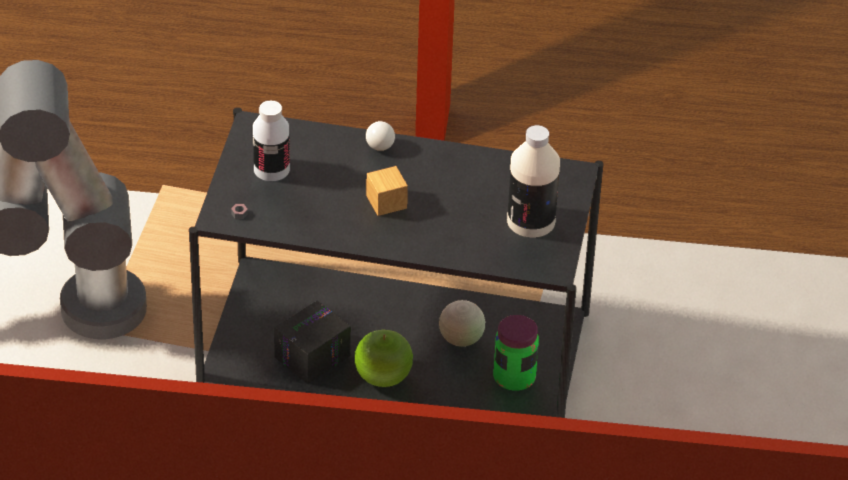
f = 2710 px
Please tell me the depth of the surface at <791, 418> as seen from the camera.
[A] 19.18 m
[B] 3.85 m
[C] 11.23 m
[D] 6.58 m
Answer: B
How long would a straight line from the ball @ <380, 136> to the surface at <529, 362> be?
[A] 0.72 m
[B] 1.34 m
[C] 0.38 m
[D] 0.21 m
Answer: C
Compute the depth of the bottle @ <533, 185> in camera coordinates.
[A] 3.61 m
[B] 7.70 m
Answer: A
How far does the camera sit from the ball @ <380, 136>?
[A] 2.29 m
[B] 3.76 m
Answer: B
